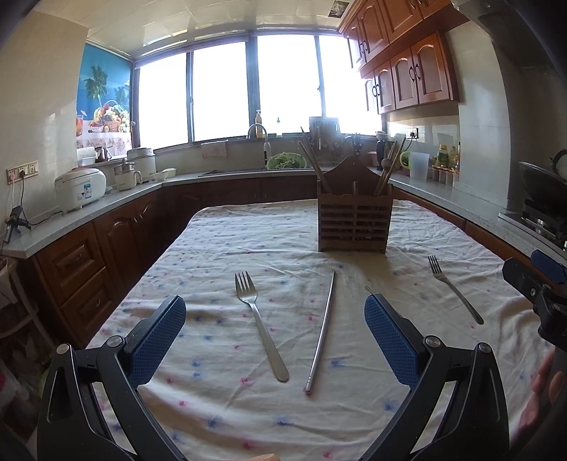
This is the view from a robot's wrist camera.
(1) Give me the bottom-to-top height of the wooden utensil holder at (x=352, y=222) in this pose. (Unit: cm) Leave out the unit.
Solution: 10.2
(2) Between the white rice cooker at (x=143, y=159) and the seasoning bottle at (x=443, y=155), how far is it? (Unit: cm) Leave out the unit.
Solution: 220.2
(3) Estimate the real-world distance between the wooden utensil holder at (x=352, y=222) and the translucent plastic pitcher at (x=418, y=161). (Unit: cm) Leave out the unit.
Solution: 95.3
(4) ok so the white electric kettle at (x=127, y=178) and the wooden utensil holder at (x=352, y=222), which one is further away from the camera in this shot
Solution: white electric kettle
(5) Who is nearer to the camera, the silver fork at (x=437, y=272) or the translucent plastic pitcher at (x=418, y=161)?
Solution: silver fork
